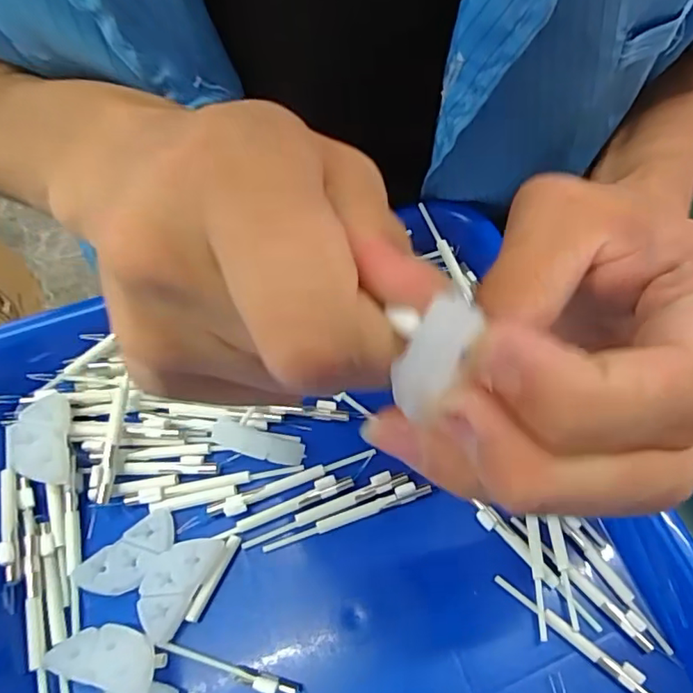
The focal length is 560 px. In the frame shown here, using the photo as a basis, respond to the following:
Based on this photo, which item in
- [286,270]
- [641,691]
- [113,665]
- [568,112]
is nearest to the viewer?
[286,270]

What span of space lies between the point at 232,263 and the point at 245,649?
162 millimetres

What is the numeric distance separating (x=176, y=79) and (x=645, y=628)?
25.6 centimetres

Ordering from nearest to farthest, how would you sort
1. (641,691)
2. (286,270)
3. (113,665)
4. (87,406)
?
(286,270) → (641,691) → (113,665) → (87,406)

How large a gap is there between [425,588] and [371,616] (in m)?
0.023

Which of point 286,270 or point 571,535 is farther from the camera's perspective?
point 571,535

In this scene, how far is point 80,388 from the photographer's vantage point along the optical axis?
0.891ft

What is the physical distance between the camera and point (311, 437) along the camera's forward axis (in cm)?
24.5

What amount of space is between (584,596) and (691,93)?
23.7 centimetres

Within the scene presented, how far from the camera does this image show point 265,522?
229 millimetres

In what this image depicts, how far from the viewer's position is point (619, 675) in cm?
17.6

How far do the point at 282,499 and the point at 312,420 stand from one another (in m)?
0.037

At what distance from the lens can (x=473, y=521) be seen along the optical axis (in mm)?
217

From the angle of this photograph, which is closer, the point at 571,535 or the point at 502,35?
the point at 502,35

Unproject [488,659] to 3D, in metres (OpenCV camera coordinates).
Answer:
(0.053, 0.117, 0.191)

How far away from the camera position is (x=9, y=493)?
243mm

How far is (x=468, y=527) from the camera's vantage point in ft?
0.707

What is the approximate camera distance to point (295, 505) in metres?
0.229

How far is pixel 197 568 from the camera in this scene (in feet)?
0.708

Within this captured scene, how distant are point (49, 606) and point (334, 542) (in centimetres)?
10.5

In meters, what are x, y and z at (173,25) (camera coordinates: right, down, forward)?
(-0.050, -0.098, 0.198)

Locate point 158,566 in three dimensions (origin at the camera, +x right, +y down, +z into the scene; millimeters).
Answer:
(-68, 84, 219)

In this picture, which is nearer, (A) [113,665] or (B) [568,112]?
(A) [113,665]
